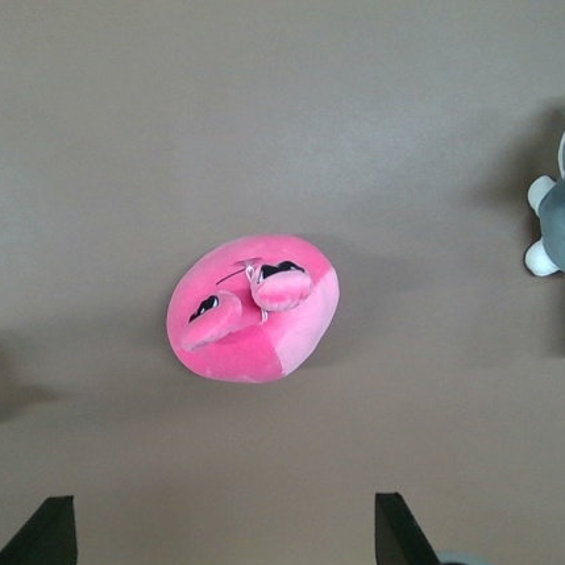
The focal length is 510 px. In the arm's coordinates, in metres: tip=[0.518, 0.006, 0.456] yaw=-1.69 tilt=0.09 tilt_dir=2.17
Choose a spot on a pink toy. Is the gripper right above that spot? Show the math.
Pink toy: pixel (253, 318)
Going straight down, the gripper lands at: (268, 324)
Error right in the image ≈ -0.013 m
Error up in the image ≈ 0.008 m
Image right, in the arm's axes = (cos(yaw), sin(yaw)) = (cos(-1.69), sin(-1.69)) = (-0.119, -0.993)
Image up, in the arm's axes = (-sin(yaw), cos(yaw)) = (0.993, -0.119)
Move = error right × image right + error up × image up = -0.013 × (-0.119, -0.993) + 0.008 × (0.993, -0.119) = (0.009, 0.012) m
New position = tip + move = (0.518, 0.006) + (0.009, 0.012) = (0.527, 0.018) m
Length of the move = √(0.009² + 0.012²) = 0.015 m
Lined up (within 0.02 m)? 0.015 < 0.02, so yes
